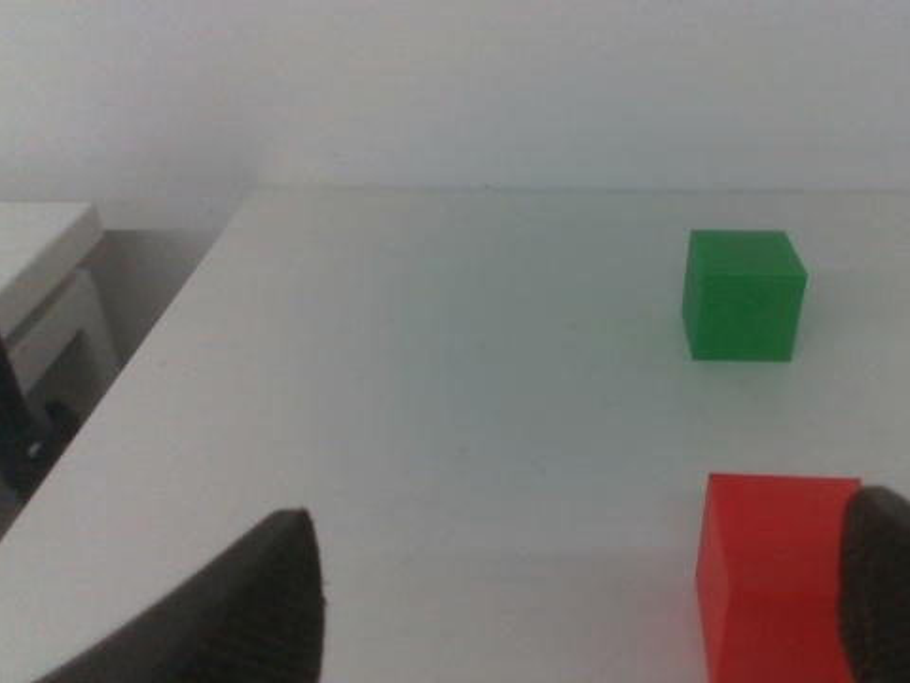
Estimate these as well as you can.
1. With only the camera's flash lighting them and equally reflective surfaces, which should I tell someone will look dimmer, the green cube at [746, 293] or the red cube at [770, 572]?
the green cube
2. Suppose both were swapped for identical balls at the same spots. Which ball would appear tinier, the green cube at [746, 293] or the red cube at [770, 572]?
the green cube
3. In a left-right flipped copy of this image, is the red cube at [770, 572] to the left or right of the gripper?
left
4. Swinging the camera right or left would put the red cube at [770, 572] closer to the centre of view. Which is it?
right
